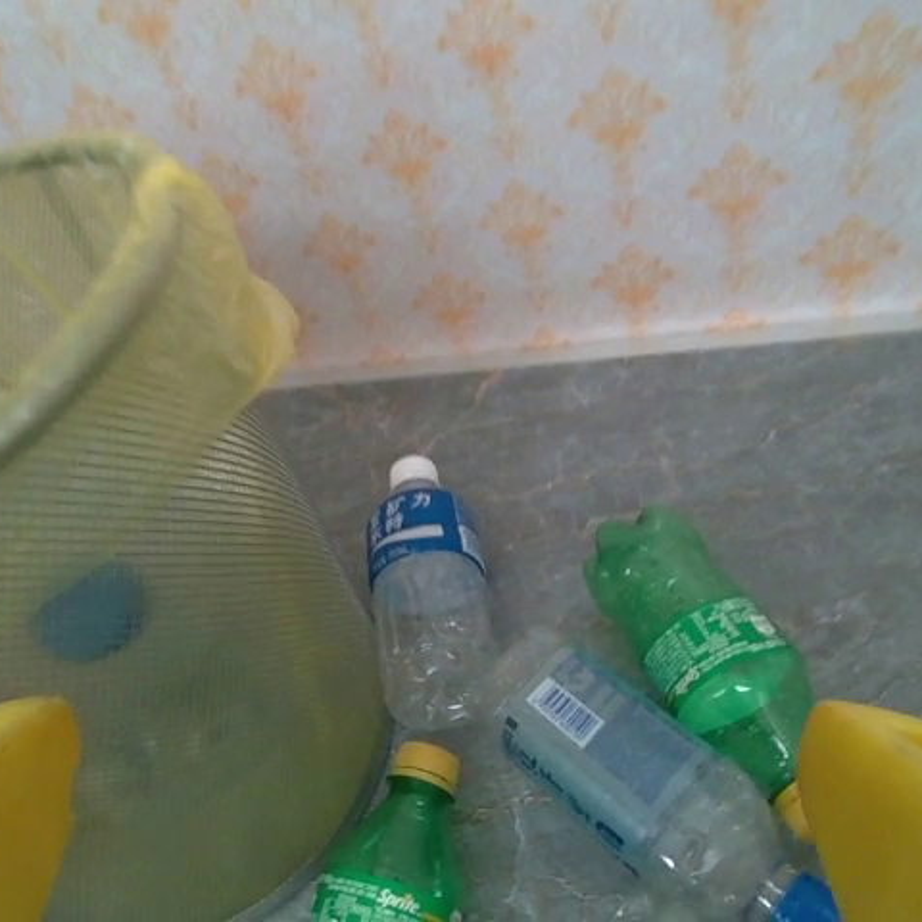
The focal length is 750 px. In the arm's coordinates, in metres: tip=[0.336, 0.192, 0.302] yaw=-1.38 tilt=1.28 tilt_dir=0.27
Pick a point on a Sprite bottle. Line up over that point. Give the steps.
Sprite bottle: pixel (394, 874)
Spot straight below the gripper: below the picture
Offset right in the picture ≈ -0.082 m
Offset up in the picture ≈ 0.058 m
Picture right, in the arm's axes = (cos(yaw), sin(yaw)) = (cos(-1.38), sin(-1.38)) = (0.190, -0.982)
Picture up, in the arm's axes = (-sin(yaw), cos(yaw)) = (0.982, 0.190)
Move = offset right * picture right + offset up * picture up = -0.082 * (0.190, -0.982) + 0.058 * (0.982, 0.190) = (0.041, 0.092) m
New position = tip + move = (0.336, 0.192) + (0.041, 0.092) = (0.377, 0.284) m
Length of the move = sqrt(0.041^2 + 0.092^2) = 0.101 m
Lined up before moving (within 0.02 m)? 0.101 >= 0.02, so no
